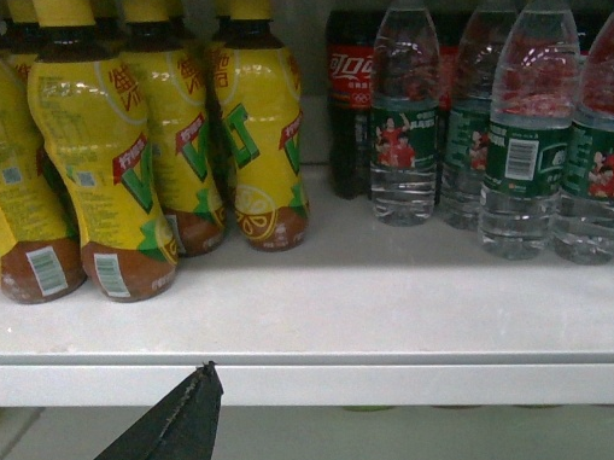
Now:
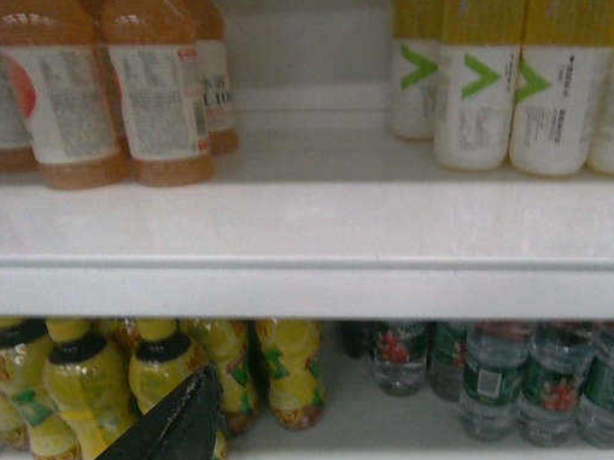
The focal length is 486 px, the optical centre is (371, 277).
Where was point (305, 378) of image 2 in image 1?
[281, 166]
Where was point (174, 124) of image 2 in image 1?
out of view
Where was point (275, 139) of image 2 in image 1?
out of view
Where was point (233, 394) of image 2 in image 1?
[188, 188]
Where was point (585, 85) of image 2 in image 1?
out of view
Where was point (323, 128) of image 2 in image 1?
out of view
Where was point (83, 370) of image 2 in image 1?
out of view
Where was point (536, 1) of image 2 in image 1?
out of view
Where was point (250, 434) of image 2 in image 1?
[212, 254]
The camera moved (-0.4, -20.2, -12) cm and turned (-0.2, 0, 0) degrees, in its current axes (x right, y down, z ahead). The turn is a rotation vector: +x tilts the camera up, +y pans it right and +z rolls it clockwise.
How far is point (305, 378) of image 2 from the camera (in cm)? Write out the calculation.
In image 1: (281, 166)
Lens distortion: small
Corrected for the turn = (281, 166) rotated by (0.2, 0, 0) degrees = (281, 164)
Parallax in y = 164 - 378 = -214 px
Pixels from centre = 164 - 277 = -113 px
Depth = (focal length × move down - pixels from centre × move ahead) / parallax = (486 × (-20.2) - (-113) × (-12)) / (-214) = (-9817.2 - 1356) / (-214) = -11173.2 / (-214) = 52.2 cm
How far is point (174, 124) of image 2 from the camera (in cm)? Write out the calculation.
In image 1: out of view, so can't triangulate
Depth by eye ≈ 37.2 cm
